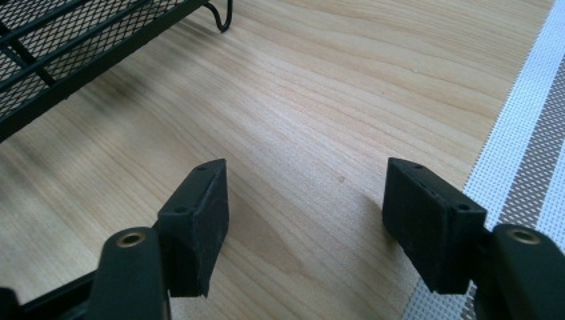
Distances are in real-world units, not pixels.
how far pixel (327, 75) from pixel (368, 190)
Use a full sentence.
Pixel (327, 75) and pixel (368, 190) sit about 63mm from each other.
What's the depth to pixel (127, 67)? Use a full sentence.
Along the camera's viewing axis, pixel (127, 67) is 147mm out.
How long would a straight line from pixel (127, 67) to pixel (255, 216) be? Use a full sentence.
The vector from pixel (127, 67) to pixel (255, 216) has a length of 105mm.
Depth reading at pixel (21, 232)? Use a full sentence.
From the viewpoint of this photo, pixel (21, 232) is 103mm away.
What's the depth of pixel (255, 216) in this frame? Use a full sentence.
The depth of pixel (255, 216) is 106mm.
Tell me how far into the scene pixel (368, 190) sits, measured from the camera. Use a full sentence.
From the lens, pixel (368, 190) is about 111mm away.
For this photo, is pixel (327, 75) or pixel (320, 184) closer to the camera? Use a full sentence.
In the comparison between pixel (327, 75) and pixel (320, 184), the closer to the camera is pixel (320, 184).
Tell me if pixel (240, 204) is nearer to the camera than 230mm. Return a boolean.
true
